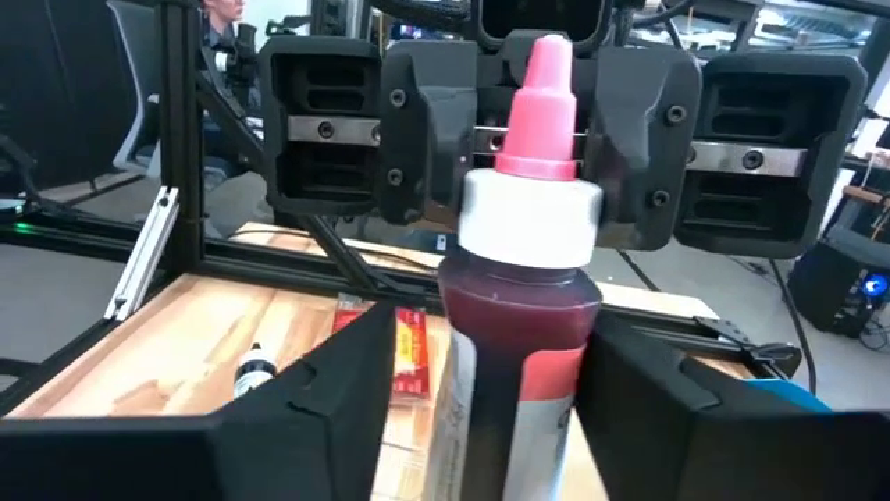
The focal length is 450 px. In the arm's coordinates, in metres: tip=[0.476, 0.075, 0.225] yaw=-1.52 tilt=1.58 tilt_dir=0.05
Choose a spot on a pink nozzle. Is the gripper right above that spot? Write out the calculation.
Pink nozzle: pixel (538, 141)
Where the gripper would land: below the image
Offset right in the image ≈ -0.001 m
Offset up in the image ≈ -0.017 m (as if seen from straight overhead; perspective puts the point's pixel above the landing spot)
Image right, in the arm's axes = (cos(yaw), sin(yaw)) = (cos(-1.52), sin(-1.52)) = (0.051, -0.999)
Image up, in the arm's axes = (-sin(yaw), cos(yaw)) = (0.999, 0.051)
Move = offset right × image right + offset up × image up = -0.001 × (0.051, -0.999) + (-0.017) × (0.999, 0.051) = (-0.017, 0.000) m
New position = tip + move = (0.476, 0.075) + (-0.017, 0.000) = (0.459, 0.075) m
Length of the move = √((-0.017)² + 0.000²) = 0.017 m
Lined up (within 0.02 m)? 0.017 < 0.02, so yes
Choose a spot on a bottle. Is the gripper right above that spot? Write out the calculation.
Bottle: pixel (520, 294)
Where the gripper would land: below the image
Offset right in the image ≈ 0.000 m
Offset up in the image ≈ -0.028 m (as if seen from straight overhead; perspective puts the point's pixel above the landing spot)
Image right, in the arm's axes = (cos(yaw), sin(yaw)) = (cos(-1.52), sin(-1.52)) = (0.051, -0.999)
Image up, in the arm's axes = (-sin(yaw), cos(yaw)) = (0.999, 0.051)
Move = offset right × image right + offset up × image up = 0.000 × (0.051, -0.999) + (-0.028) × (0.999, 0.051) = (-0.028, -0.001) m
New position = tip + move = (0.476, 0.075) + (-0.028, -0.001) = (0.448, 0.074) m
Length of the move = √((-0.028)² + (-0.001)²) = 0.028 m
Lined up (within 0.02 m)? 0.028 ≥ 0.02, so no
